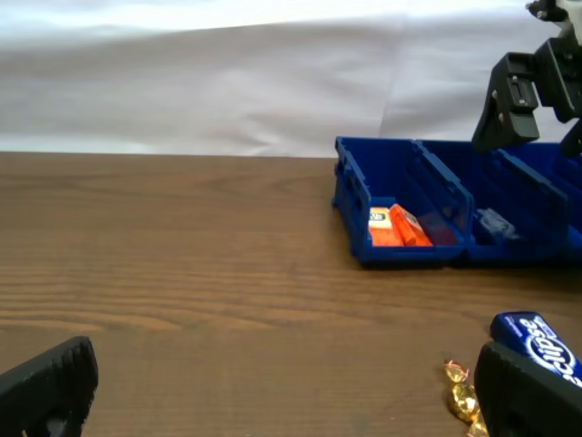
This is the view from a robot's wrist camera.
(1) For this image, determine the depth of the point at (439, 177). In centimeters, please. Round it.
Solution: It's 42 cm away.
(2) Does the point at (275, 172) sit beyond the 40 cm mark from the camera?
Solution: Yes.
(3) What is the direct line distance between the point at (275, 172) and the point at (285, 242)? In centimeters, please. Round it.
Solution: 17 cm
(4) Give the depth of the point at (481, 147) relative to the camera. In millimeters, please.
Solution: Estimated at 351 mm.
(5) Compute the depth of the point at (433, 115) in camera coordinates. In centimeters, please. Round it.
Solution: Close to 60 cm.
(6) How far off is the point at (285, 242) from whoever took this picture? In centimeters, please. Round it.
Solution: Somewhere near 43 cm.
